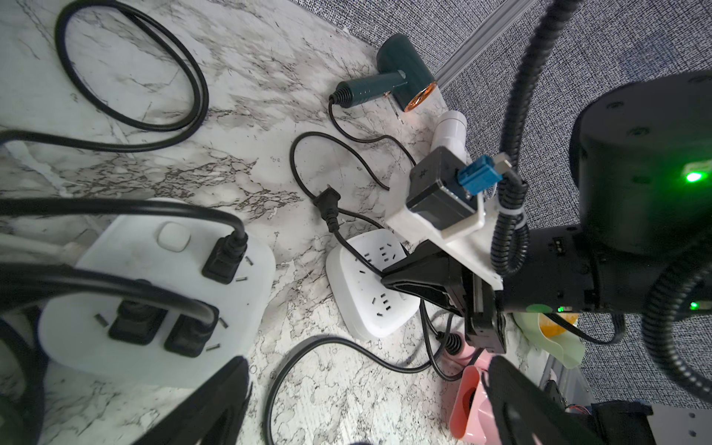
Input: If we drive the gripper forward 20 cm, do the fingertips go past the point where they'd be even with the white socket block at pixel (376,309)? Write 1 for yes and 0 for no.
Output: 1
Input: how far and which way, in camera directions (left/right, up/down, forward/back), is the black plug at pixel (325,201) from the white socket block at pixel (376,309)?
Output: Left by 5.2 cm, then up by 9.7 cm, then forward by 1.9 cm.
